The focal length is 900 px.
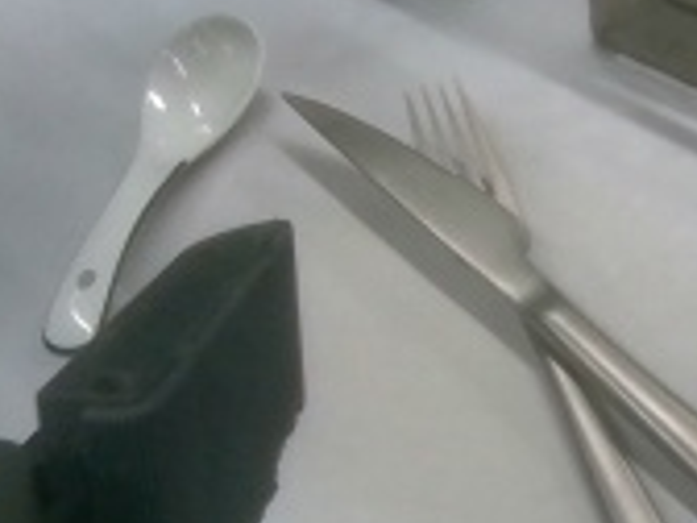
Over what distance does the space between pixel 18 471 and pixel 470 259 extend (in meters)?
0.179

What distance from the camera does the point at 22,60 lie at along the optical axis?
0.384 meters

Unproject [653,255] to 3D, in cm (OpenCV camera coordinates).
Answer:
(8.5, -0.2, 24.0)

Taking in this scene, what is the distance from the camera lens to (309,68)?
0.338 metres

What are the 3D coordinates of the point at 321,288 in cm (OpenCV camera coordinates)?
(-0.6, 0.7, 26.2)

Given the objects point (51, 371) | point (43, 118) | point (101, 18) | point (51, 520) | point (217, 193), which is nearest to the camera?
point (51, 520)

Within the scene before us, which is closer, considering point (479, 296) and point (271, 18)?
point (479, 296)

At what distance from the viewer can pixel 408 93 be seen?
315 mm

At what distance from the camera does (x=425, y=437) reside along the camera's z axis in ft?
0.723

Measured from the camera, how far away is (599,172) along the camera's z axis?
0.875 ft

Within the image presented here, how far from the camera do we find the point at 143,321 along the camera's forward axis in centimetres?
8.5

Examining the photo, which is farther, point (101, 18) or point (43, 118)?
point (101, 18)

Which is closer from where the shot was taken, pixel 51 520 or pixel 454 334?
pixel 51 520

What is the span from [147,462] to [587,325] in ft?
0.535

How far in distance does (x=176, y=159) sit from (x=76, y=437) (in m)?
0.247

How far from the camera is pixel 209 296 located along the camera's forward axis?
8.8cm

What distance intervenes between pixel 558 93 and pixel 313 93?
8.8 cm

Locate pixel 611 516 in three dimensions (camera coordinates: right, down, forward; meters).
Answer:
(0.058, 0.056, 0.192)

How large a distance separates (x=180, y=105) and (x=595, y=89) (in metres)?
0.144

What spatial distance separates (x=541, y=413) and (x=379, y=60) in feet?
0.536

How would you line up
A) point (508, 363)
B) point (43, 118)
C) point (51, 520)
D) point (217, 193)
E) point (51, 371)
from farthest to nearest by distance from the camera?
point (43, 118)
point (217, 193)
point (51, 371)
point (508, 363)
point (51, 520)

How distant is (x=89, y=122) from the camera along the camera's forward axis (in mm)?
344

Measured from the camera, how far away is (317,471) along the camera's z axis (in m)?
0.222
